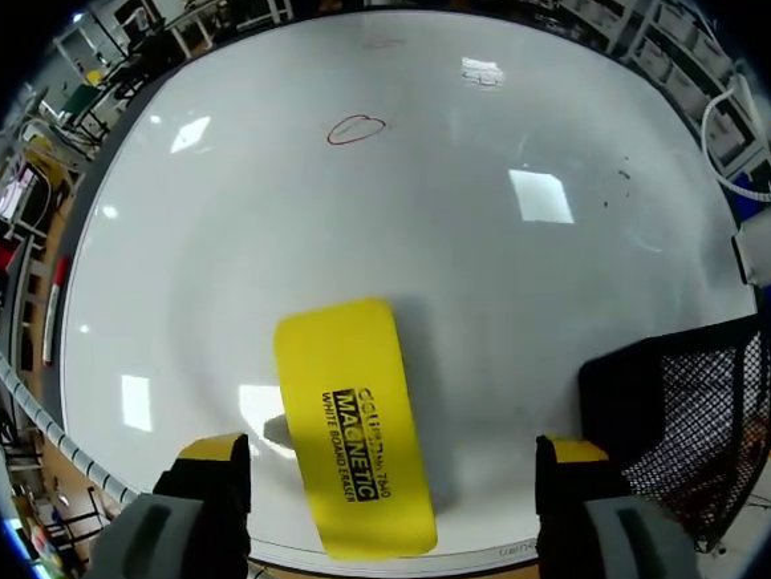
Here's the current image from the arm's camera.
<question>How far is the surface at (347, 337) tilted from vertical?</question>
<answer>~89°</answer>
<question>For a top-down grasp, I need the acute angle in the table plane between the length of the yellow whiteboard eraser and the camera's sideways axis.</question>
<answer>~79°</answer>
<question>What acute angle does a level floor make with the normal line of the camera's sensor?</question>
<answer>~74°</answer>
